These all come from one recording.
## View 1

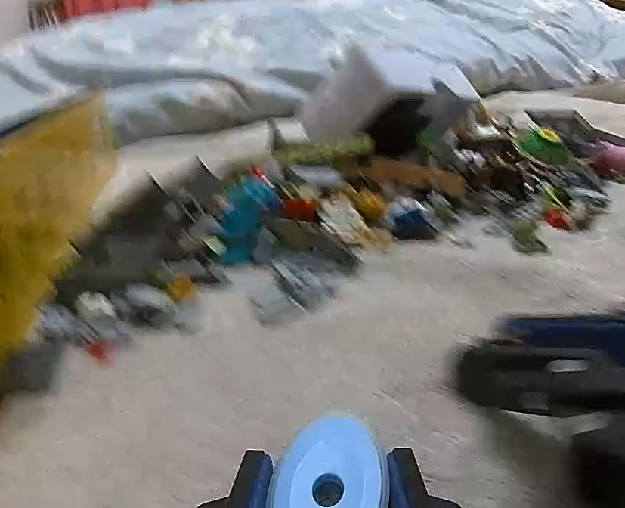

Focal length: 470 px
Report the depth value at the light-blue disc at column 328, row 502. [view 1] approximately 10.6 centimetres
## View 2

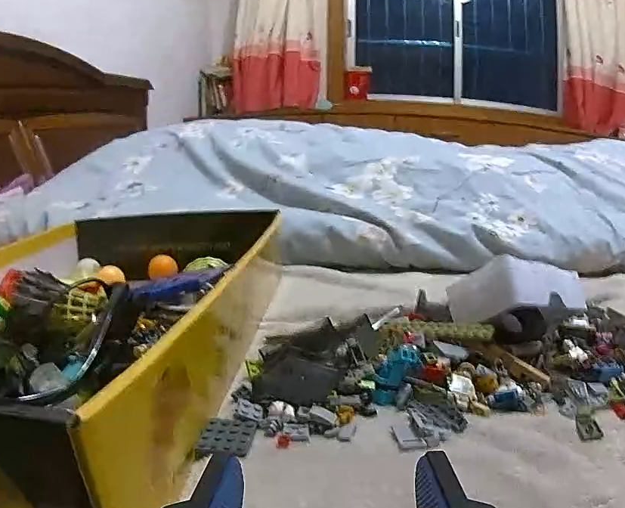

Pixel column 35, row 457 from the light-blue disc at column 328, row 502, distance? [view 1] approximately 10.2 centimetres
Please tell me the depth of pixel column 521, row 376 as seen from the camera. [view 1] approximately 11.1 centimetres
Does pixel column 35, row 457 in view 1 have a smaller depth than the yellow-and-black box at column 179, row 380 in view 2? yes
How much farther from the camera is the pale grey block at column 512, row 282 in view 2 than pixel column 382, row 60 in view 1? 7.1 centimetres
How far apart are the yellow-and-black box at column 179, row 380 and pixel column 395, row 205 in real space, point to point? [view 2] approximately 56.2 centimetres
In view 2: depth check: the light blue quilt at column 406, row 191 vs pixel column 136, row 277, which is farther the light blue quilt at column 406, row 191
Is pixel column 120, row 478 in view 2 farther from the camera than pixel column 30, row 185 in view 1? no
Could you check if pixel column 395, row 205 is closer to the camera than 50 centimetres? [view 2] no
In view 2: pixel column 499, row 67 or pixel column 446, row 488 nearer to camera pixel column 446, row 488
